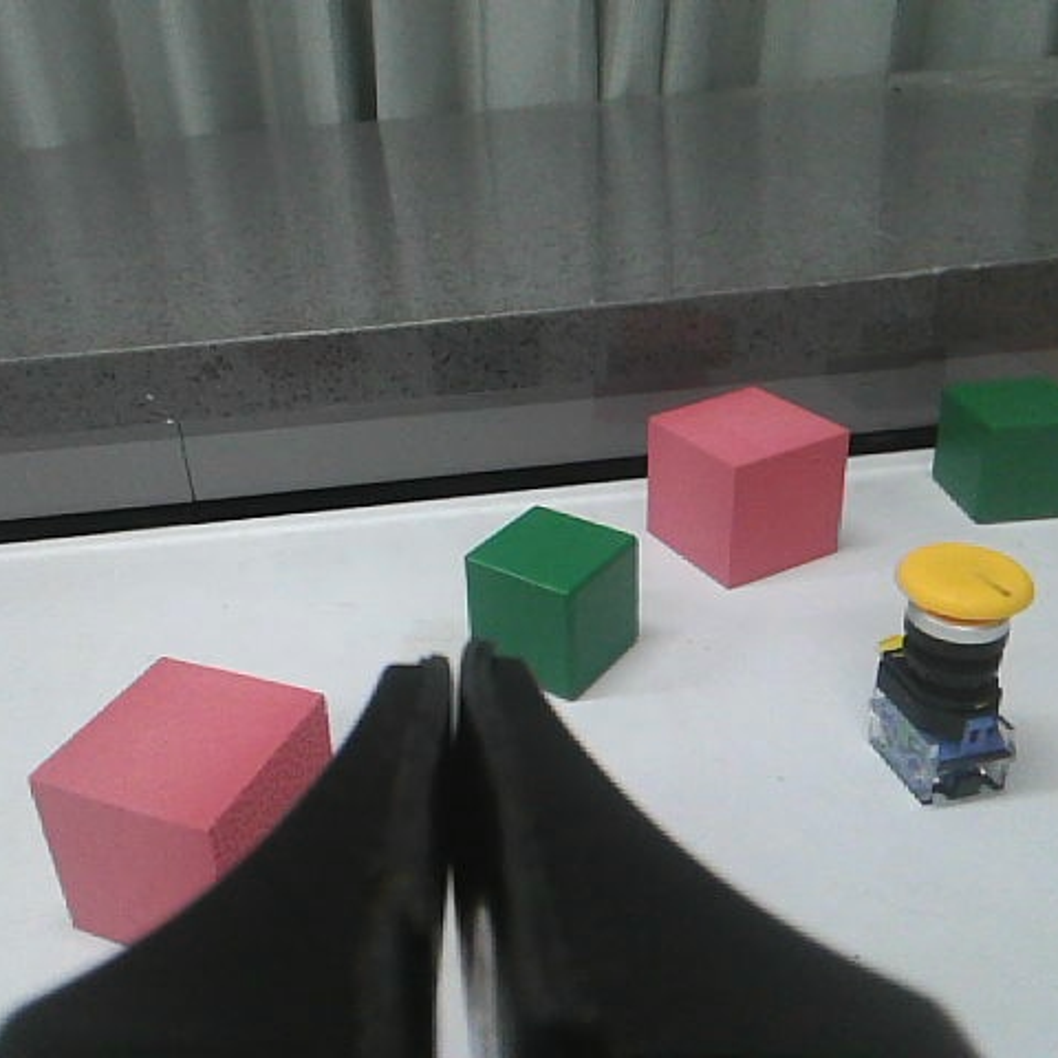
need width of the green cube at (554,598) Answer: 6.6 centimetres or so.
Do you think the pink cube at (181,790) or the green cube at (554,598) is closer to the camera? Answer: Looks like the pink cube.
